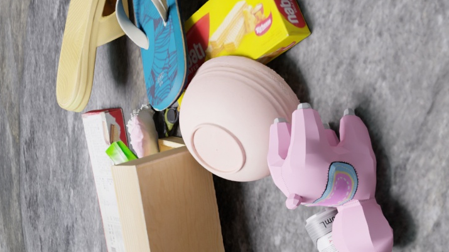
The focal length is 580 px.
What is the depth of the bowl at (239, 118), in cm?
64.3
